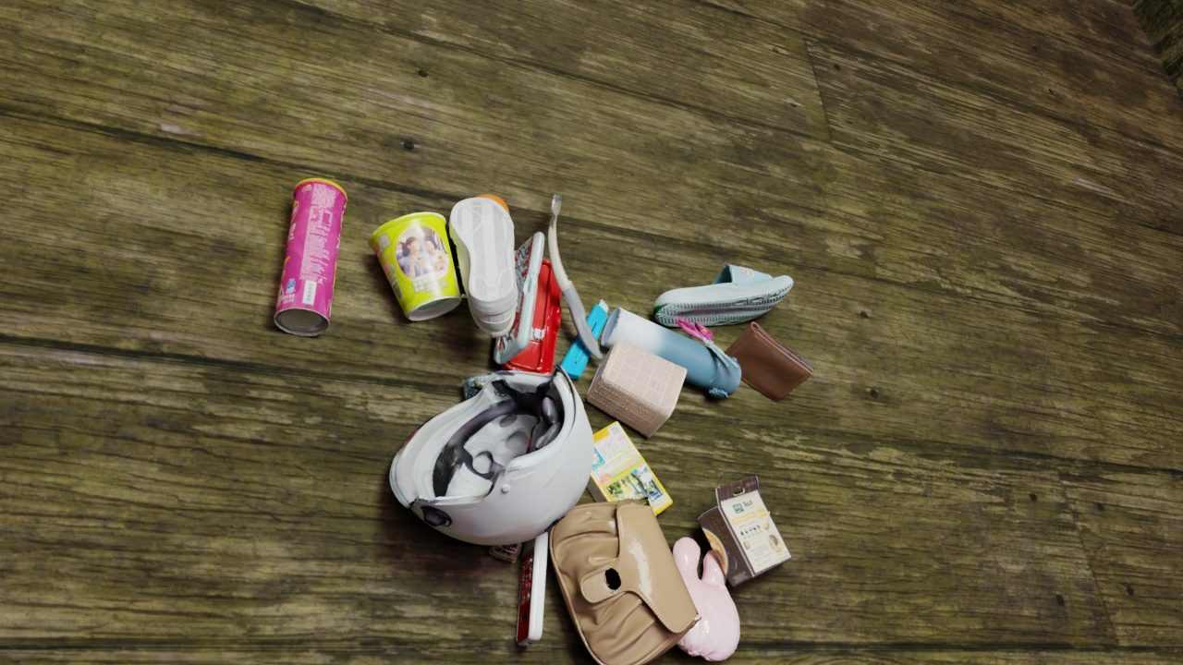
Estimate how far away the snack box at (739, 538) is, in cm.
117.7
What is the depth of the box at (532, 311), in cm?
121.6
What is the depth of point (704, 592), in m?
1.091
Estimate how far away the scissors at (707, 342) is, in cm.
128.4
